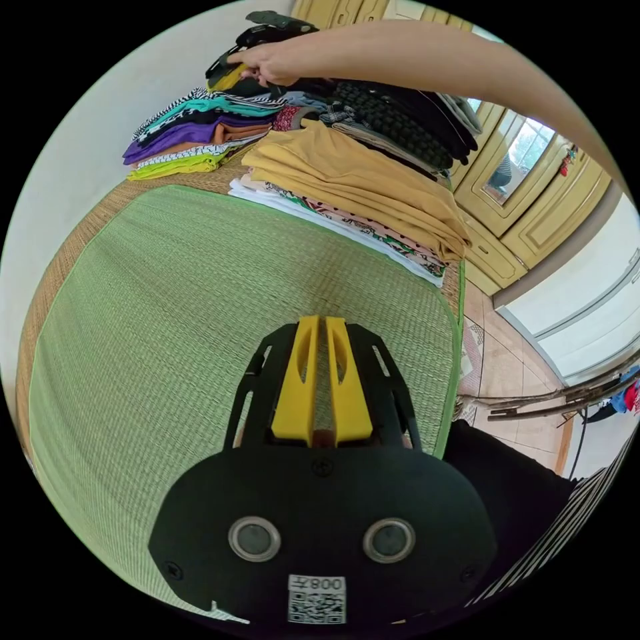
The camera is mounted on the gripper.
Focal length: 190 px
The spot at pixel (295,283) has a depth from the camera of 145 millimeters.
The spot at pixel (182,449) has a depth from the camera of 85 millimeters.
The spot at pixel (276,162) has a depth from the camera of 137 millimeters.
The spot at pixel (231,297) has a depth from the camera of 130 millimeters.
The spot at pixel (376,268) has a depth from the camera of 165 millimeters.
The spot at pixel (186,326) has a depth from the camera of 116 millimeters.
